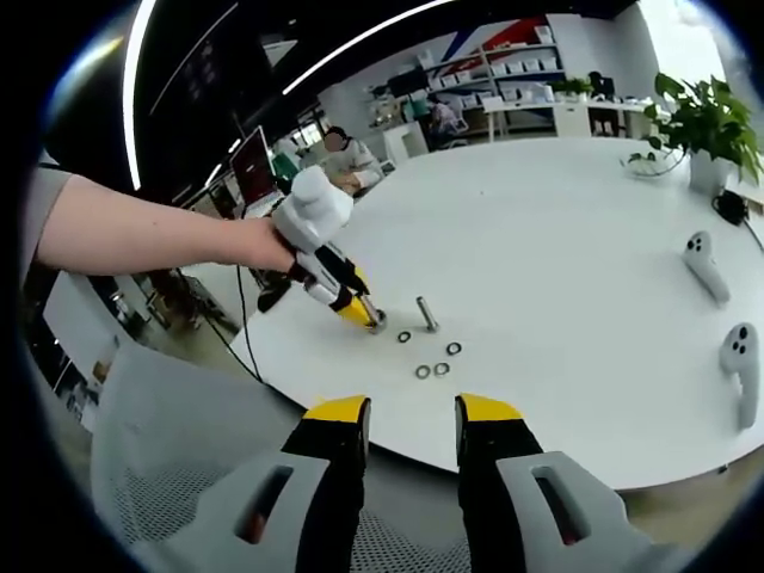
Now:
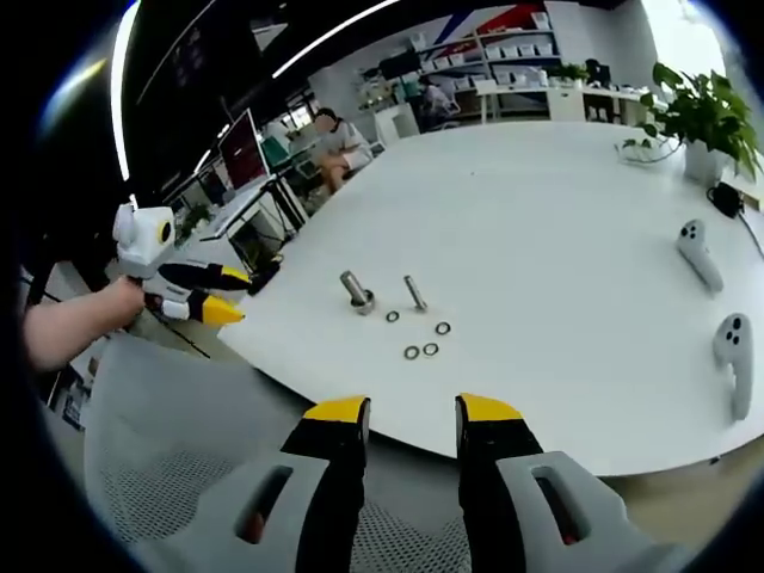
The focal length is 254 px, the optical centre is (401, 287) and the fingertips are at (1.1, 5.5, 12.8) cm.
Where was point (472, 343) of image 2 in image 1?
[482, 361]
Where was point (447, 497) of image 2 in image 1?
[448, 510]
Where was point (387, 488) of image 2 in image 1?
[392, 504]
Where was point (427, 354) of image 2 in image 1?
[437, 373]
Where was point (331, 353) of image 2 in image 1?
[342, 372]
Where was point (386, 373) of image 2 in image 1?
[396, 392]
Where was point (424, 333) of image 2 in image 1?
[435, 353]
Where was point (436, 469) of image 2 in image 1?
[439, 484]
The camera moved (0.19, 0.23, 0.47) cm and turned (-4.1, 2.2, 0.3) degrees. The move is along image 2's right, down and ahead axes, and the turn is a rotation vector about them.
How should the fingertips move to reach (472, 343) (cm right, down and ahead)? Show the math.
Match in image 1: (482, 361)
Lens distortion: small
With the camera's turn undone = (482, 361) rotated by (4.1, -2.2, -0.3) degrees = (470, 341)
Shift in x = 470 − 472 = -2 px, too small to triangulate
Estimated depth ≈ 27.4 cm
Right of the camera ≈ 7.9 cm
Down from the camera ≈ 6.3 cm
Offset = (right, down, depth) − fingertips = (7.9, 6.3, 27.4) − (1.1, 5.5, 12.8) = (6.8, 0.8, 14.6) cm
Between the fingers? no
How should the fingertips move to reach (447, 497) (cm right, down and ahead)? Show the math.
Match in image 1: (448, 510)
Lens distortion: too large to triangulate
Estimated depth ≈ 16.5 cm
Right of the camera ≈ 4.0 cm
Down from the camera ≈ 18.7 cm
Offset = (right, down, depth) − fingertips = (4.0, 18.7, 16.5) − (1.1, 5.5, 12.8) = (2.9, 13.2, 3.7) cm
Between the fingers? no
